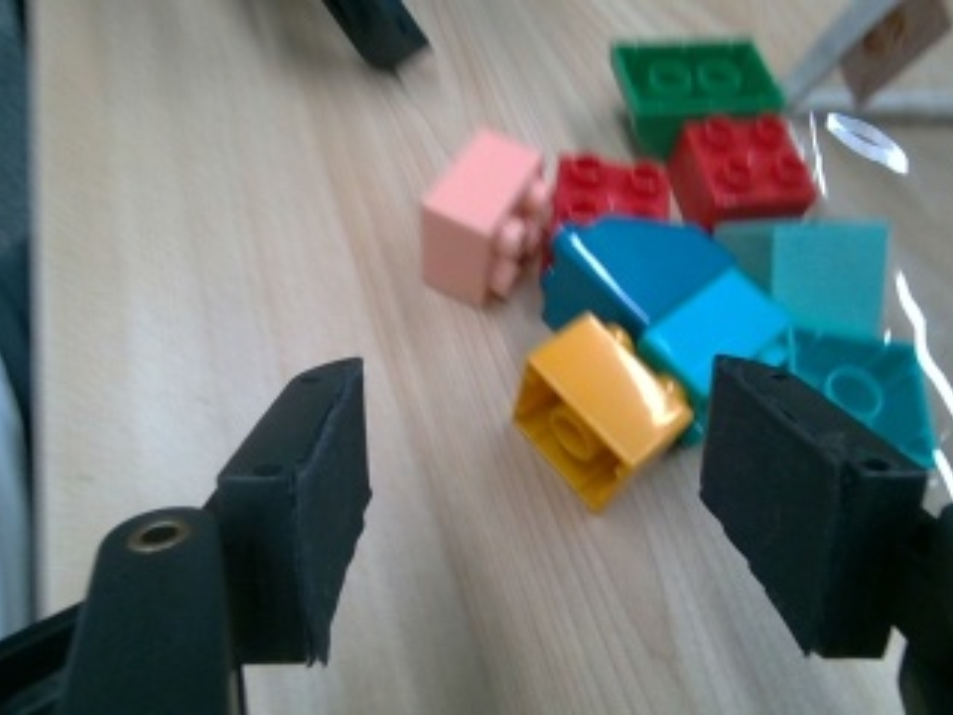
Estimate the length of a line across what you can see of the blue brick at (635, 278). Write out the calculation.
True size ≈ 3.5 cm
Endpoints: (550, 269), (701, 286)
Size in pixels = √((701 − 550)² + (286 − 269)²) = 152 px
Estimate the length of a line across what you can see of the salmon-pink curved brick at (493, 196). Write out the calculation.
True size ≈ 4.3 cm
Endpoints: (445, 293), (520, 144)
Size in pixels = √((520 − 445)² + (293 − 144)²) = 167 px
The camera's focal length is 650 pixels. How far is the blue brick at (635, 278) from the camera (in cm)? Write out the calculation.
Distance from the camera = focal length × true size ÷ size in pixels = 650 × 3.5 ÷ 152 = 15.0 cm
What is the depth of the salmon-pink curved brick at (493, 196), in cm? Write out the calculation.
Distance from the camera = focal length × true size ÷ size in pixels = 650 × 4.3 ÷ 167 = 16.7 cm
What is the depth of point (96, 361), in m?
0.161
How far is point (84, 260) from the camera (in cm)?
17.6
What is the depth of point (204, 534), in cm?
6.4
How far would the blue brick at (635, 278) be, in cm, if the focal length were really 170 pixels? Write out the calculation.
Distance from the camera = focal length × true size ÷ size in pixels = 170 × 3.5 ÷ 152 = 3.9 cm
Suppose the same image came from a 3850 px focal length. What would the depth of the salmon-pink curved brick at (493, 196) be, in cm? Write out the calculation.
Distance from the camera = focal length × true size ÷ size in pixels = 3850 × 4.3 ÷ 167 = 99.1 cm
